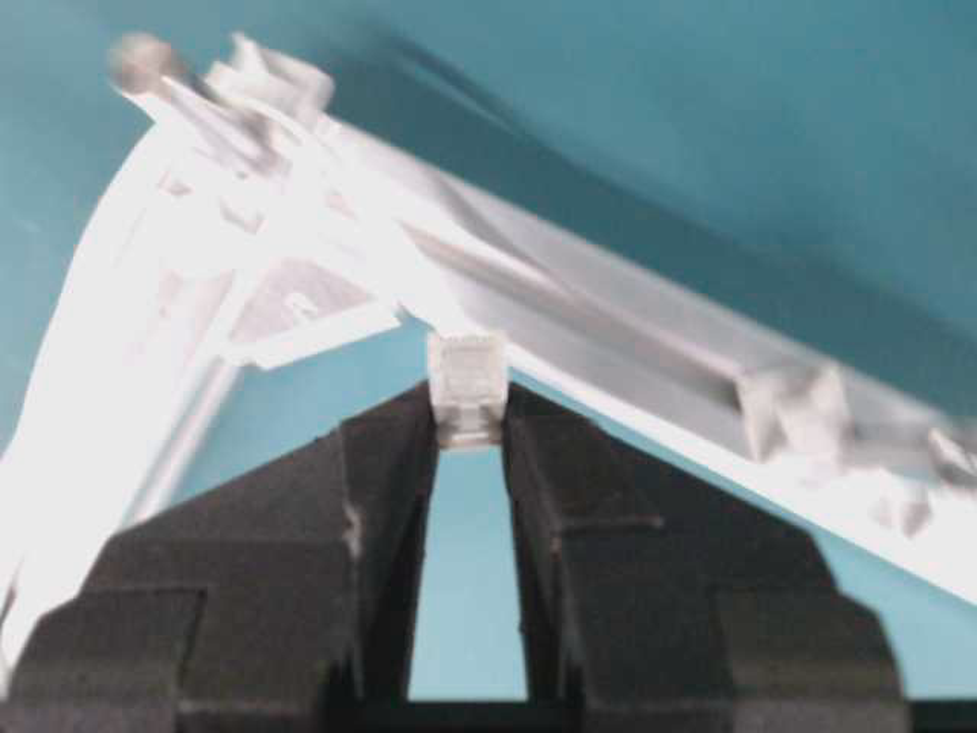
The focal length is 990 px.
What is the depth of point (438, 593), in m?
0.242
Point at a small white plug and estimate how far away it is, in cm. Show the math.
Pixel: (466, 391)
Edges: (468, 335), (468, 448)
Span in the image = 448 − 335 = 113 px
Actual span ≈ 1.7 cm
Depth = focal length × actual span ÷ span in the image = 990 × 1.7 ÷ 113 = 14.9 cm
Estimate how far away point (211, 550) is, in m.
0.081
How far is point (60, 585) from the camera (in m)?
0.225
